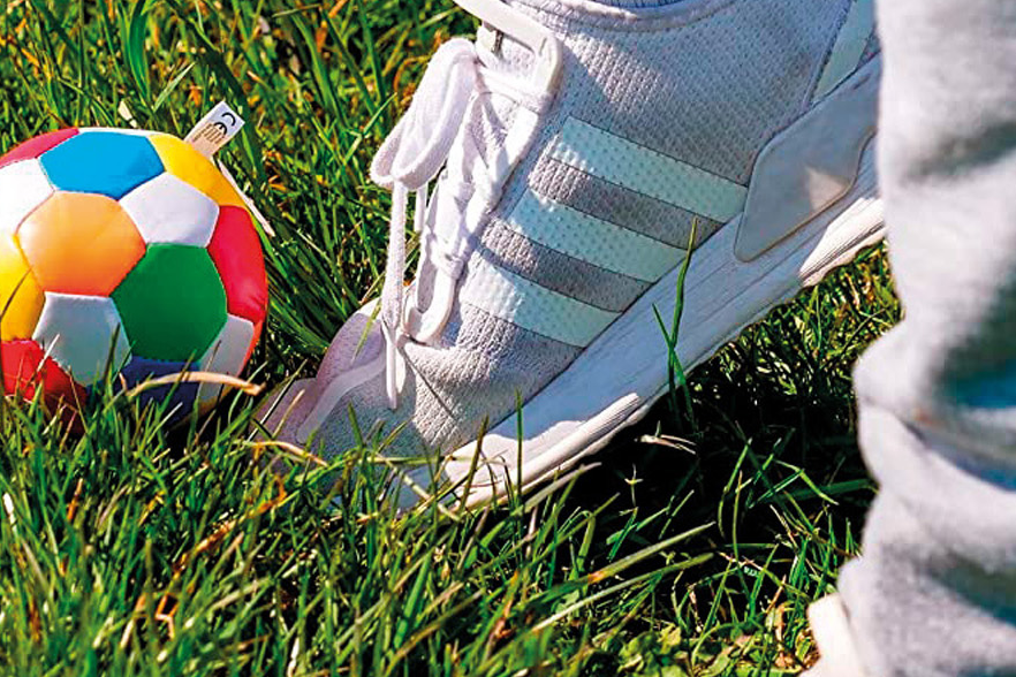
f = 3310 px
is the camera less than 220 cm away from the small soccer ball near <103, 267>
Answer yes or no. yes
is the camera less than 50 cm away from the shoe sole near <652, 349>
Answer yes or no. no
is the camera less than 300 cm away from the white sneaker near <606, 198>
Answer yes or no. yes
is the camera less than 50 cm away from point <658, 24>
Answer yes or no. no
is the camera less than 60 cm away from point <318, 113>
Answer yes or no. no
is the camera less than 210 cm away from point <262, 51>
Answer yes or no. yes
